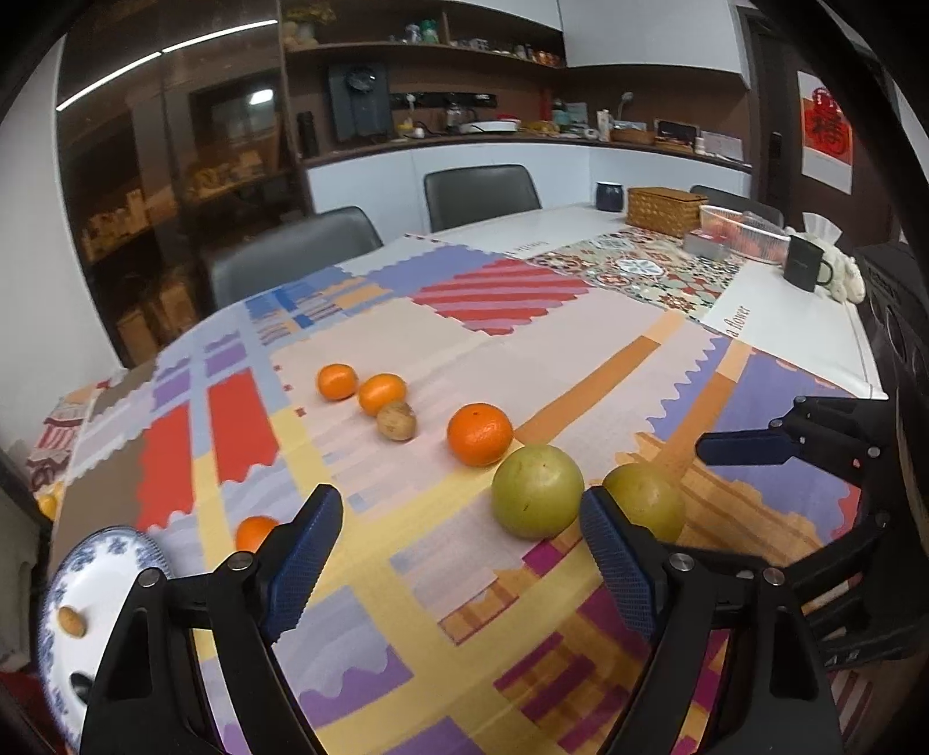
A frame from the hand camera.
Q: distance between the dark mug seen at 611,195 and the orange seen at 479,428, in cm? 95.5 cm or so.
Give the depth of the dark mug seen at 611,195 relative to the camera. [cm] It's roughly 83.5 cm from the lens.
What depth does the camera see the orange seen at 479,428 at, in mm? Depth: 208 mm.
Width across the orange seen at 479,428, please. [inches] That'd be about 1.5 in.
